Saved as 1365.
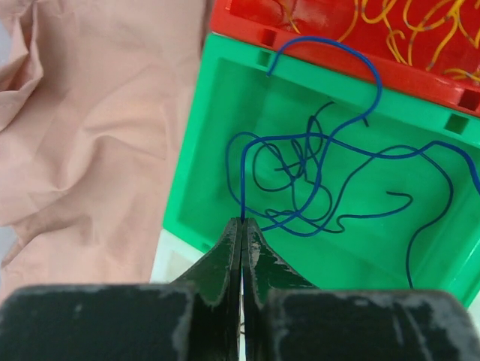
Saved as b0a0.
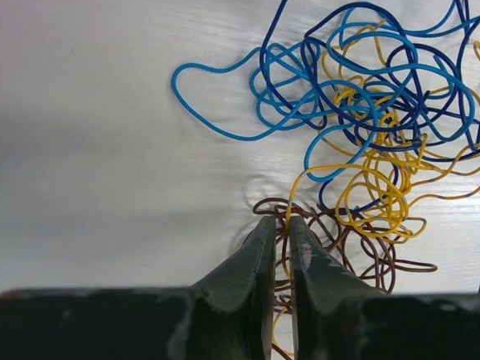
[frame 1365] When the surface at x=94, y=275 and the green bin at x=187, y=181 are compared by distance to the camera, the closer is the green bin at x=187, y=181.
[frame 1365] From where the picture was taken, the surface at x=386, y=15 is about 186 mm away.
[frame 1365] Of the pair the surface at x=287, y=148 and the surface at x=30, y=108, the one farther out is the surface at x=30, y=108.
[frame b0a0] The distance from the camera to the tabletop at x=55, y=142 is 165 mm.
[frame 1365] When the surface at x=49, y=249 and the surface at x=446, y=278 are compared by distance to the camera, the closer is the surface at x=446, y=278.
